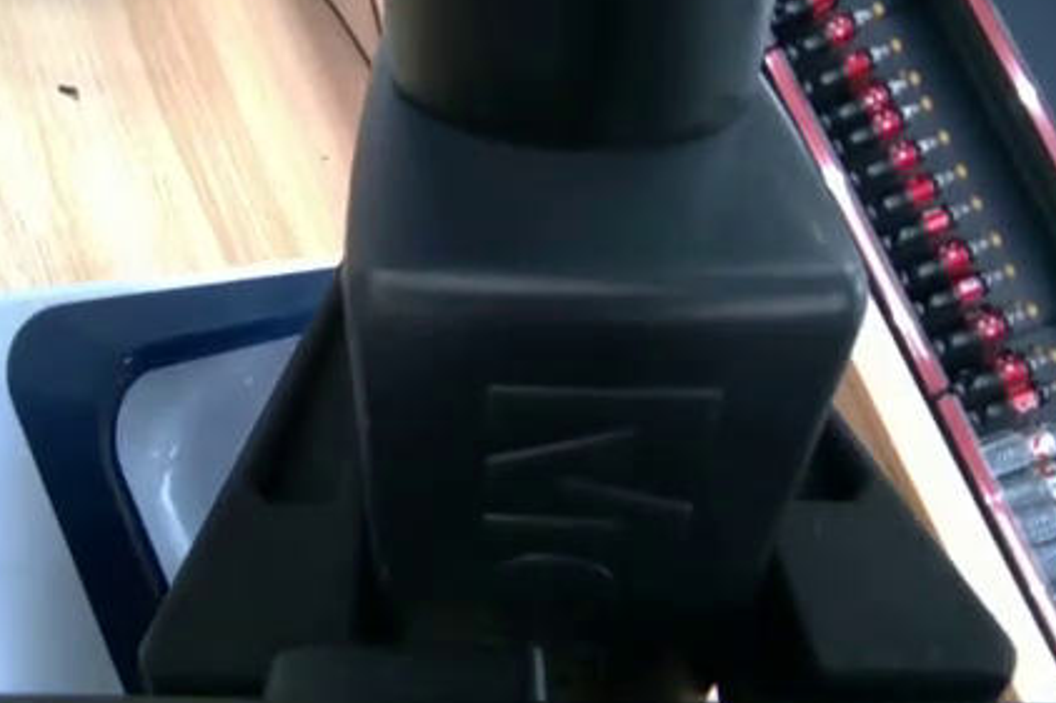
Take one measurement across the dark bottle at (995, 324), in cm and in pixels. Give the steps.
Actual size ≈ 22.7 cm
Opposite edges: (945, 361), (1026, 303)
Size in pixels = √((1026 - 945)² + (361 - 303)²) = 100 px
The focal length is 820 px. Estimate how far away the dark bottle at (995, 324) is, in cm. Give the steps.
Distance = focal length × actual size / size in pixels = 820 × 22.7 / 100 = 186.1 cm
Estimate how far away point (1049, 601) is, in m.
1.91
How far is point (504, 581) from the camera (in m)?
0.07
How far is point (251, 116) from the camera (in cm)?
31.6
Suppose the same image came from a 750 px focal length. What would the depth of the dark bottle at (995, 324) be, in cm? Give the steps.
Distance = focal length × actual size / size in pixels = 750 × 22.7 / 100 = 170.2 cm
